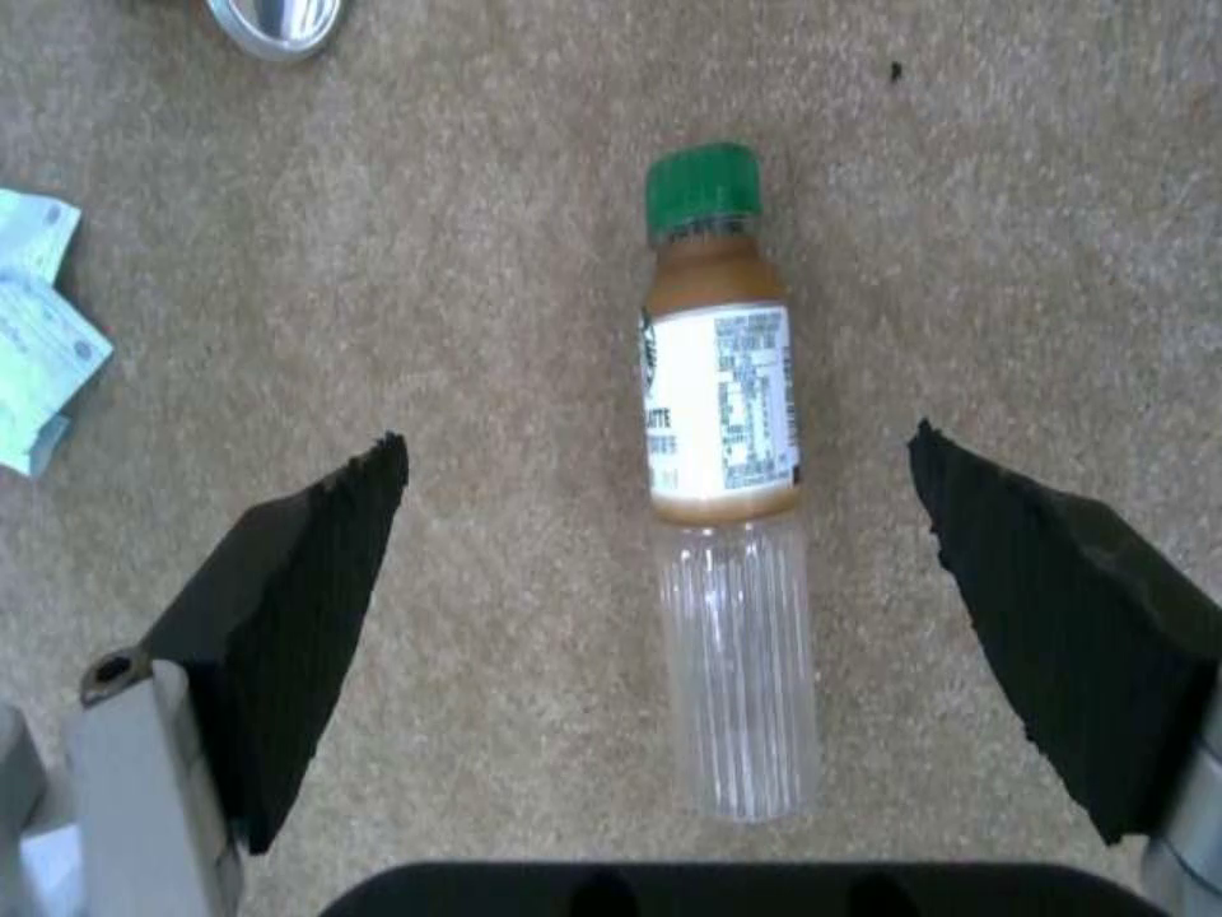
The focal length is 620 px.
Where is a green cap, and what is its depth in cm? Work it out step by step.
Position in the image: (698, 182)
Edges: (646, 199), (757, 173)
Size in the image = sqrt((757 - 646)**2 + (199 - 173)**2) = 114 px
True size ~ 4.0 cm
Depth = focal length * true size / size in the image = 620 * 4.0 / 114 = 21.8 cm
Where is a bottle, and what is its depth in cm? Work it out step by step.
Position in the image: (714, 316)
Edges: (651, 488), (799, 477)
Size in the image = sqrt((799 - 651)**2 + (488 - 477)**2) = 148 px
True size ~ 5.3 cm
Depth = focal length * true size / size in the image = 620 * 5.3 / 148 = 22.2 cm
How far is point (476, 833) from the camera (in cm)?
28.9
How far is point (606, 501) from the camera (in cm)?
26.1
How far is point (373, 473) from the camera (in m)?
0.11
